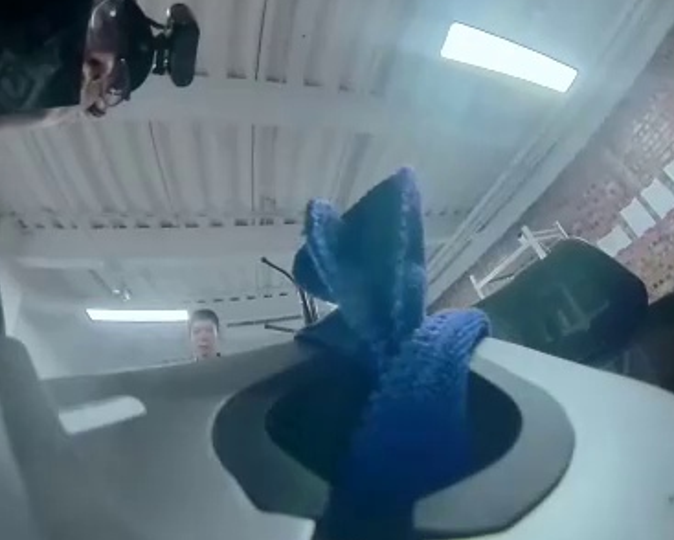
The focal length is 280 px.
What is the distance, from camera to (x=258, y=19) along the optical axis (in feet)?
3.937

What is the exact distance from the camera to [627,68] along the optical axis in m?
1.109

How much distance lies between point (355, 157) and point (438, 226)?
5.528ft

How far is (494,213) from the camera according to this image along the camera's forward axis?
10.154 feet

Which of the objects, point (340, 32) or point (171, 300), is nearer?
point (340, 32)

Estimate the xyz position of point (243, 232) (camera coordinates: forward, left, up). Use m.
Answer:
(2.950, 0.996, 0.367)

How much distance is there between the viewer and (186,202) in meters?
2.523

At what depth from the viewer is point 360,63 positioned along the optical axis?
1.541 metres

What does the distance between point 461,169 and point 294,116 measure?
2.097m

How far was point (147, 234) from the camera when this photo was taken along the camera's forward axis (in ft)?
8.866

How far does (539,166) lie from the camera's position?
2327 millimetres

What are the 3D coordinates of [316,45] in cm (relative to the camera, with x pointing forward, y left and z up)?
(139.2, 19.6, 138.4)

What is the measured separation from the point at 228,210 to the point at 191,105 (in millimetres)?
1351

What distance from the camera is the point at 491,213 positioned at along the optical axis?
303.8 cm

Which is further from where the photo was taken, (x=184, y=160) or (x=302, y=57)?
(x=184, y=160)

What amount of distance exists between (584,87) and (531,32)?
0.710 meters

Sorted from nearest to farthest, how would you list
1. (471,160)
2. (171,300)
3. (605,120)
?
(605,120)
(471,160)
(171,300)
